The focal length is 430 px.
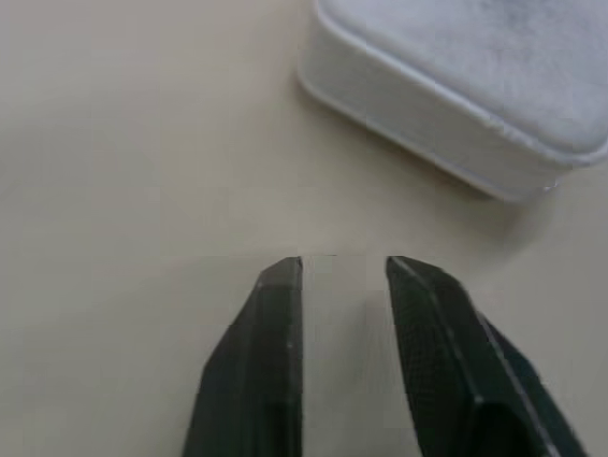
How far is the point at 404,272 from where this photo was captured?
8.7cm

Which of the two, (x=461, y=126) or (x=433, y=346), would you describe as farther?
(x=461, y=126)

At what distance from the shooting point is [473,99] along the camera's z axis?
100 mm

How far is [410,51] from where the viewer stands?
0.100 m

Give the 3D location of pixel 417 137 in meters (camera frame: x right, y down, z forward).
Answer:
(0.031, -0.025, 0.117)

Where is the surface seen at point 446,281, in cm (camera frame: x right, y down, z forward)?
(2.6, 1.0, 7.8)

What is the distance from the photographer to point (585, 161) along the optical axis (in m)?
0.103

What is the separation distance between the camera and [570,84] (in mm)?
105

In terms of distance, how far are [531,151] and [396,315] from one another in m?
0.053

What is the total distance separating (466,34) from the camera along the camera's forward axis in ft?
0.343

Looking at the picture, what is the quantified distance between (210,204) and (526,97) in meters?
0.082

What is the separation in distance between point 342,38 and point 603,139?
68 mm

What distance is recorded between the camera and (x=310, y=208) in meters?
0.118

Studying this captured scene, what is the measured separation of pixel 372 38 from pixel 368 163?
0.123ft

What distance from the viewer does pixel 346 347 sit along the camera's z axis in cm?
9.9

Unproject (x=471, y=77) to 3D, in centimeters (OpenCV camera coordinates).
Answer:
(3.9, -3.5, 10.0)

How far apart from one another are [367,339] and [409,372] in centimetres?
2.1

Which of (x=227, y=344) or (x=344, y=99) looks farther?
(x=344, y=99)

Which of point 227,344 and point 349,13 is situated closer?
point 227,344

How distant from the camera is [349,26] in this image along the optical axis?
4.02 inches
